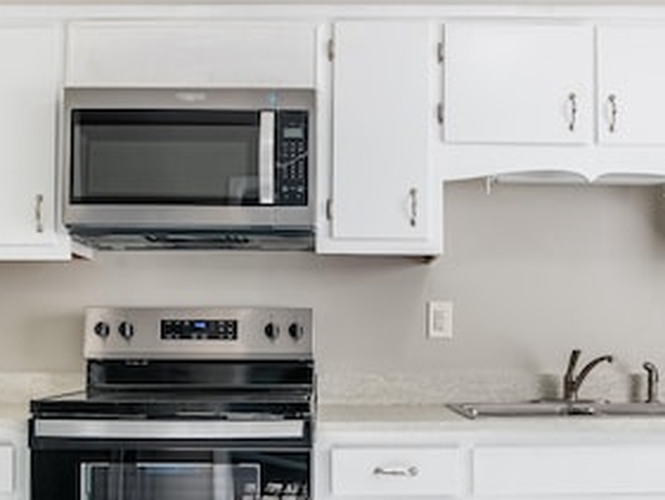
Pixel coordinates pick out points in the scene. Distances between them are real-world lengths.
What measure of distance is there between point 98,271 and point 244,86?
82 cm

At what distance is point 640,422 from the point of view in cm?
240

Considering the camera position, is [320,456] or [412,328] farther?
[412,328]

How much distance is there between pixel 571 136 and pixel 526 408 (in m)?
0.86

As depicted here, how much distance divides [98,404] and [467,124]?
54.5 inches

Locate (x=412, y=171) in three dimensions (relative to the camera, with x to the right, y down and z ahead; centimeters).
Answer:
(25, -24, 277)

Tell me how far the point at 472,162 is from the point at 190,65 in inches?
36.4

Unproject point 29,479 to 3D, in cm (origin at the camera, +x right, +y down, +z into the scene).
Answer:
(-82, 63, 235)

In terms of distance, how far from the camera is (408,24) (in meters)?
2.83

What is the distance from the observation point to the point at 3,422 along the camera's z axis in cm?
238

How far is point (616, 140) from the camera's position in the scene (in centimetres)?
279

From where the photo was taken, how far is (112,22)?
2.85 meters

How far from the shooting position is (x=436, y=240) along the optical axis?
2.77m

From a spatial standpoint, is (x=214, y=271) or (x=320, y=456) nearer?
(x=320, y=456)

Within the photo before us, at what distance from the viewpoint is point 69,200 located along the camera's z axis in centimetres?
265

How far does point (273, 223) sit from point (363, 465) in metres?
0.77

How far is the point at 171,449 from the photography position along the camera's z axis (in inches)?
91.6

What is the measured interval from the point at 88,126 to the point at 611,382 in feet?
6.21

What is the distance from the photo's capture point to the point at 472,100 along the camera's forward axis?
2797 mm

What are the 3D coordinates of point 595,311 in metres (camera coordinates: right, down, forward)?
(0.90, 0.22, 3.04)
